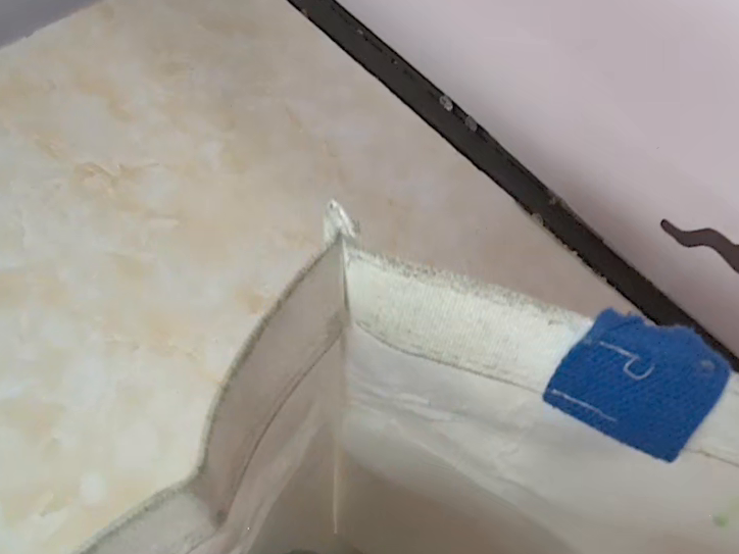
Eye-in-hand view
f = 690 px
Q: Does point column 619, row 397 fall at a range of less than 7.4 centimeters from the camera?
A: No.
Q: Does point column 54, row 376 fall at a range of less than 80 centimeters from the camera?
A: Yes.
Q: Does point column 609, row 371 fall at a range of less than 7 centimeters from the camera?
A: No.
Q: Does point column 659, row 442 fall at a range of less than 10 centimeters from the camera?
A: No.
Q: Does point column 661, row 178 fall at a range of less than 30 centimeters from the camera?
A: No.
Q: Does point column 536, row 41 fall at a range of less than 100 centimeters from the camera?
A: Yes.
